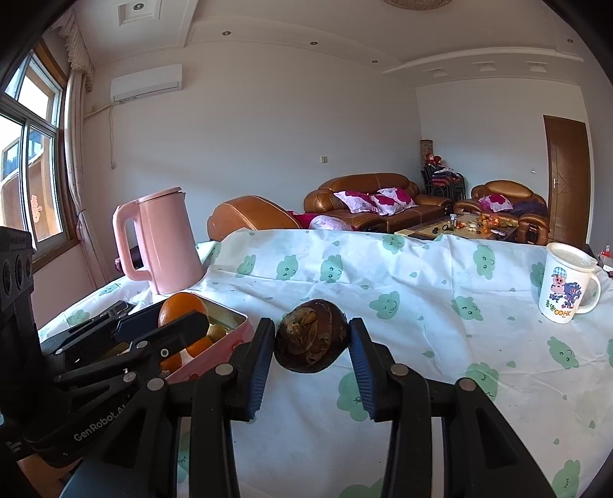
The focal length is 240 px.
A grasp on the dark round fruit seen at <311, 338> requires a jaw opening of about 4 cm.
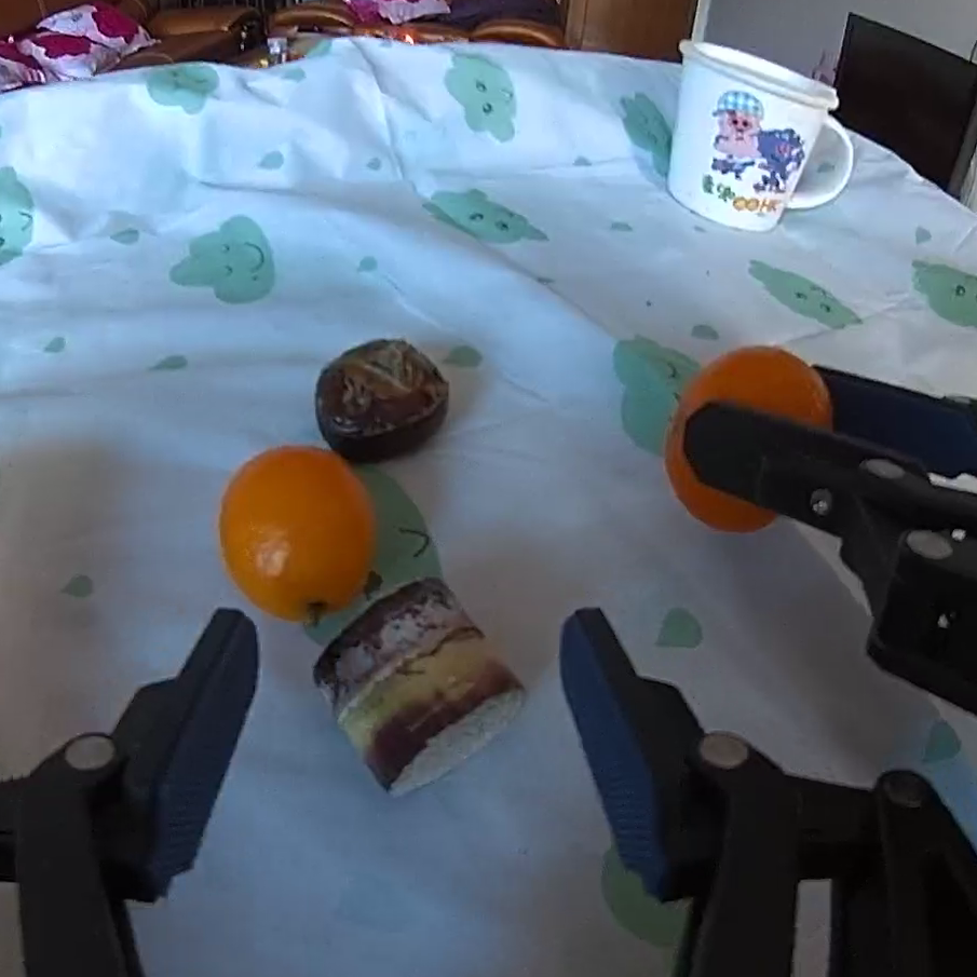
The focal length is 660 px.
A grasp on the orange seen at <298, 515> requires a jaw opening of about 3 cm.
